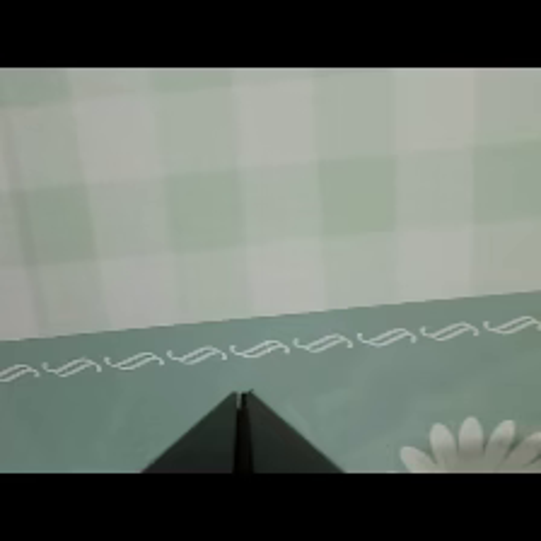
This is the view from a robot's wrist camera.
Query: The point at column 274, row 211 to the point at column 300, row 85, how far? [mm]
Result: Just about 64 mm.
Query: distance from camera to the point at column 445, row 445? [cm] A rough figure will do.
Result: Its depth is about 33 cm.
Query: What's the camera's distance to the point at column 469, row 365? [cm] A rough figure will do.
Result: Around 32 cm.
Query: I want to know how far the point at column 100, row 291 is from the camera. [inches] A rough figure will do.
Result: Somewhere near 12 in.
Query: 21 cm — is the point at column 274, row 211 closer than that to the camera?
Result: no
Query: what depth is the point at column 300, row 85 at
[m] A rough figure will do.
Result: The depth is 0.28 m.
